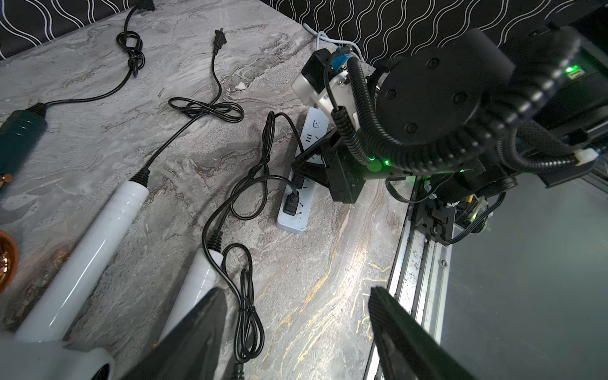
> In image terms, is the power strip located at column 292, row 223 left of the end effector? Answer yes or no.
Yes
> Forward gap along the approach axis between gripper tips and the power strip located at column 292, row 223? Use inches.
7.3 inches
